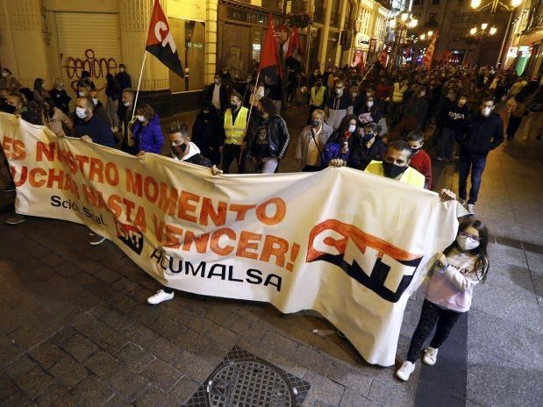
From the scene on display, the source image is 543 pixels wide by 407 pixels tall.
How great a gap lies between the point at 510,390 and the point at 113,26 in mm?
13903

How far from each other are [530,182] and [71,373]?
984cm

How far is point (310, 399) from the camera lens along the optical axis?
2991 millimetres

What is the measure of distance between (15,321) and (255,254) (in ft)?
8.04

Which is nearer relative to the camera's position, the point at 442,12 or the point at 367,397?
the point at 367,397

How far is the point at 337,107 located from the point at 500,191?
424 centimetres

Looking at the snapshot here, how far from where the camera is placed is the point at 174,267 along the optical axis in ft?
12.7

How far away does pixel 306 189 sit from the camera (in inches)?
131

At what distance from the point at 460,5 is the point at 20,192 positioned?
6867 cm

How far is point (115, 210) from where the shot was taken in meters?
4.30

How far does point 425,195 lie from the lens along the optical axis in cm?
294

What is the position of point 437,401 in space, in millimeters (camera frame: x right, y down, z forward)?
(1327, 1593, 3085)

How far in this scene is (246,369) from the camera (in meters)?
3.19

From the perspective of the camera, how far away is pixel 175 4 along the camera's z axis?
43.0 ft

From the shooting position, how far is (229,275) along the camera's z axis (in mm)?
3806

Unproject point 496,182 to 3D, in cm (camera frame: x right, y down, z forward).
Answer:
(509, -49, 883)

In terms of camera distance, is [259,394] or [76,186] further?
[76,186]

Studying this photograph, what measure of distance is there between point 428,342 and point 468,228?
1476 millimetres

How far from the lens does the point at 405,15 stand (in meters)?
44.9

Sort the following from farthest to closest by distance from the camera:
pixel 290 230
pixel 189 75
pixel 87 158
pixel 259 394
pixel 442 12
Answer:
1. pixel 442 12
2. pixel 189 75
3. pixel 87 158
4. pixel 290 230
5. pixel 259 394

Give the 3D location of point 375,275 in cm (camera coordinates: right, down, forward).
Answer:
(86, 61, 319)

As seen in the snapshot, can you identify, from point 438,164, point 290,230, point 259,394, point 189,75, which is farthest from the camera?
point 189,75

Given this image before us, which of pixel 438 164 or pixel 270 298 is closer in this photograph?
pixel 270 298
